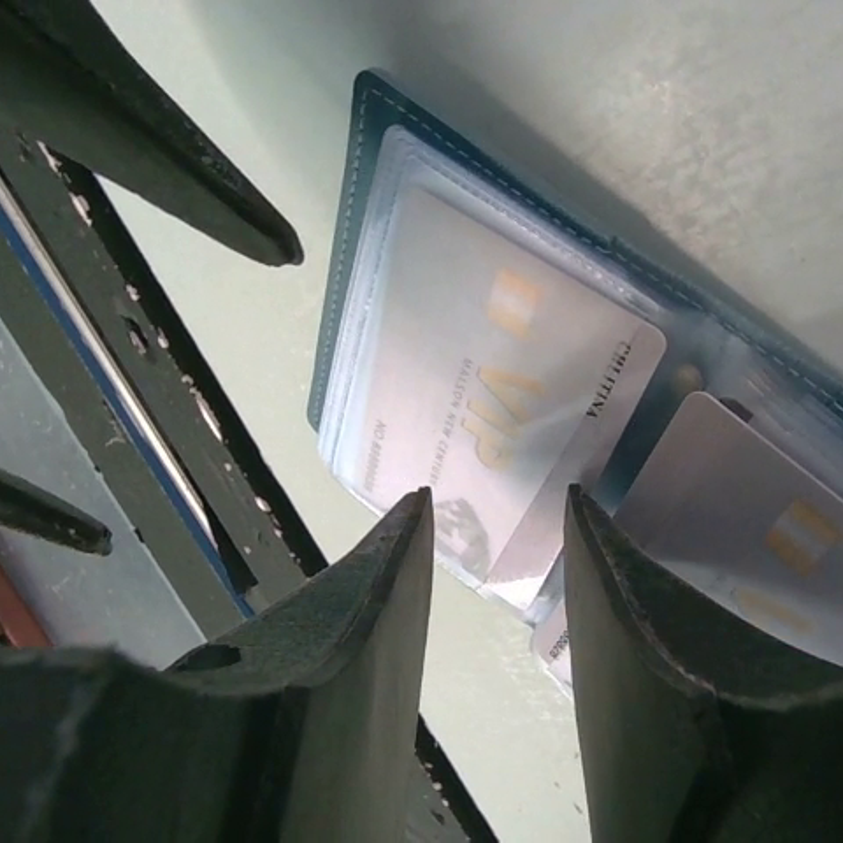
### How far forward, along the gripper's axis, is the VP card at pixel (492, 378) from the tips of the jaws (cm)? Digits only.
1.7

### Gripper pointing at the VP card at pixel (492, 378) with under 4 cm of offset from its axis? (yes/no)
Yes.

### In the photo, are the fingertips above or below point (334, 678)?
Above.

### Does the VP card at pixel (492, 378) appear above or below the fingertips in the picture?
Above.

